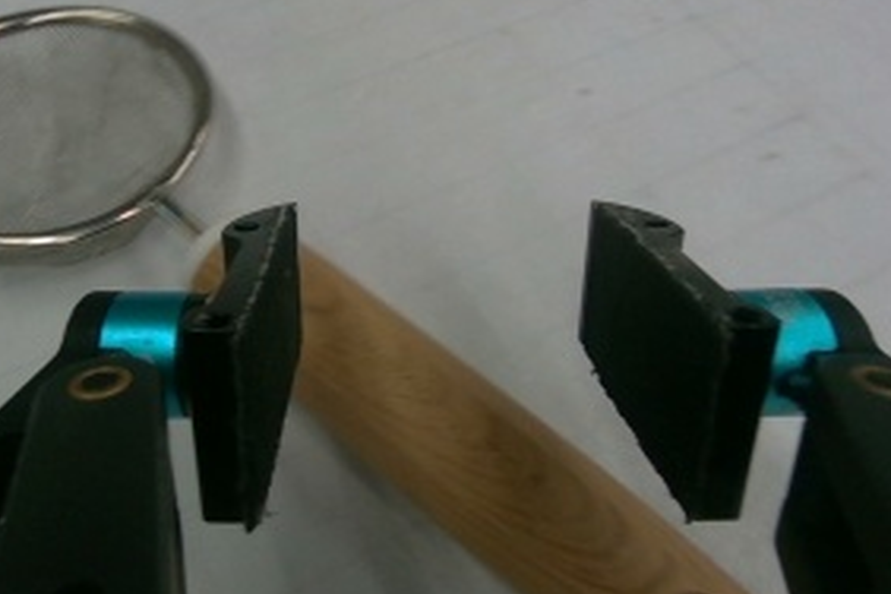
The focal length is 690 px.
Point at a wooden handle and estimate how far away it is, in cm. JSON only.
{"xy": [529, 503], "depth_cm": 11.0}
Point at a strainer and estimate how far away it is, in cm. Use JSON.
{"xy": [39, 124], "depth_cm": 16.7}
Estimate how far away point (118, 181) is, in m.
0.158
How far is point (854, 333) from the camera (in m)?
0.068
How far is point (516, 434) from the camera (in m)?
0.117
